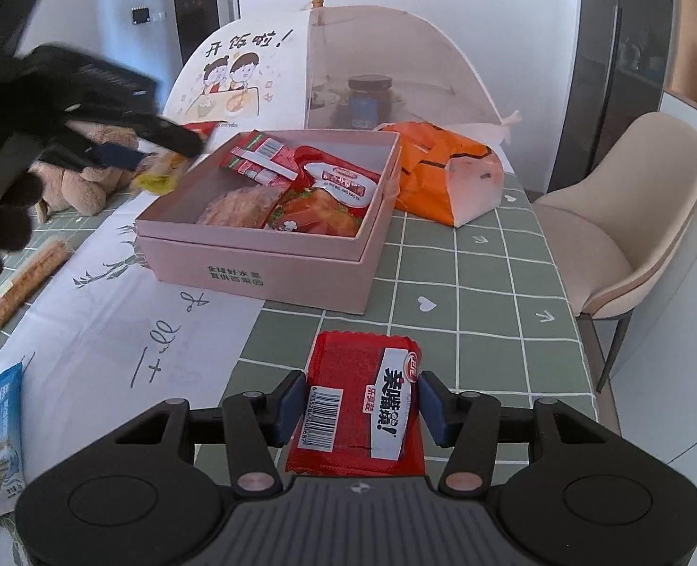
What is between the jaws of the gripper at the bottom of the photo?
A red packet with a white label and a barcode is between the jaws.
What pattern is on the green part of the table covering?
White grid lines with small hearts and arrows
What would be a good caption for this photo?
Two black grippers handle packaged snacks around an open pink box on a dining table.
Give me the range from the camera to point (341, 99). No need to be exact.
Its depth is about 49 cm.
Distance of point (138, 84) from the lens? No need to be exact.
14 cm or so.
